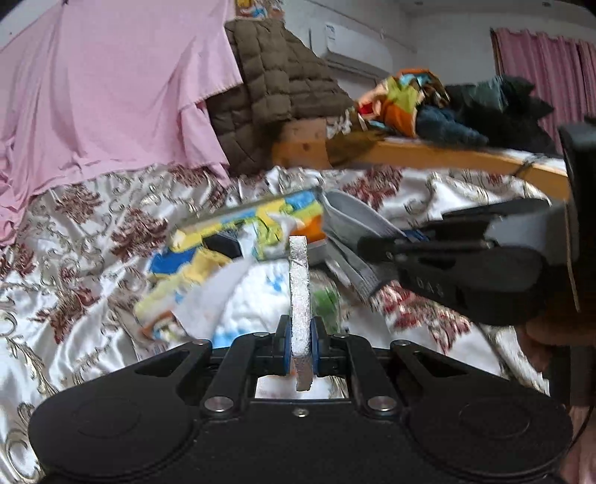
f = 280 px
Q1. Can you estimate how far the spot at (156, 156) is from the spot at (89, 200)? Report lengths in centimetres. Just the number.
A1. 42.0

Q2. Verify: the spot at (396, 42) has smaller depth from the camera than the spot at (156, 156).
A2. nope

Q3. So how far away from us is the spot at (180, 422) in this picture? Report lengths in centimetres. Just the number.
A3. 5.0

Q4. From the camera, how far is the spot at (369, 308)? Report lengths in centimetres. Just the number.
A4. 33.5

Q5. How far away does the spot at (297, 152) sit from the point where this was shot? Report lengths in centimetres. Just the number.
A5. 83.3

